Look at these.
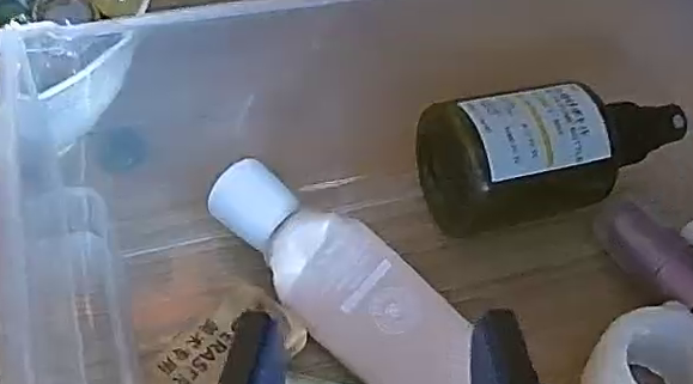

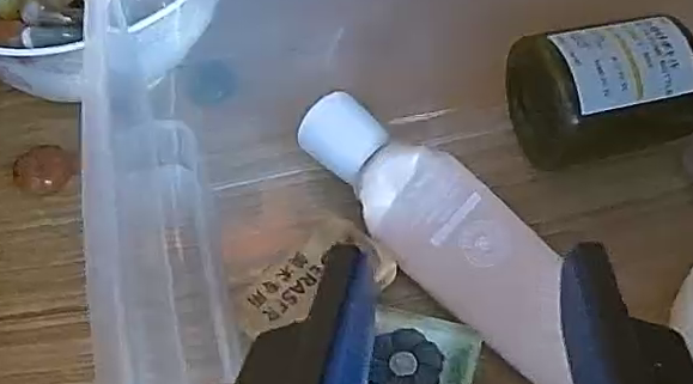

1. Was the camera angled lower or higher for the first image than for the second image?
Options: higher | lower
higher
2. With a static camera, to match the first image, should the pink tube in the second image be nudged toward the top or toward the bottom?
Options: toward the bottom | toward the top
toward the bottom
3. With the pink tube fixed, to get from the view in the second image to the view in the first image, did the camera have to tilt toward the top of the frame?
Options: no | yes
yes
